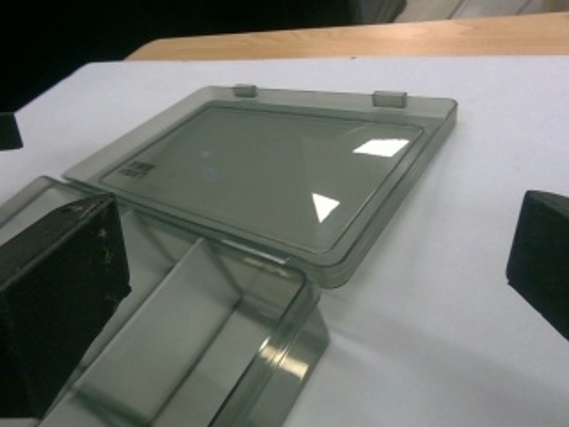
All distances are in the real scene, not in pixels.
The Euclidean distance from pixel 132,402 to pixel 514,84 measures 0.246 metres.
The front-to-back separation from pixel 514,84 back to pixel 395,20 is 1.582 metres.
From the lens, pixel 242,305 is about 0.171 metres away.
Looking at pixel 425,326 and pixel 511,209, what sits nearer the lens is pixel 425,326.
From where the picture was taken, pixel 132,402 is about 0.136 metres away.
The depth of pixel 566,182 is 0.163 metres.
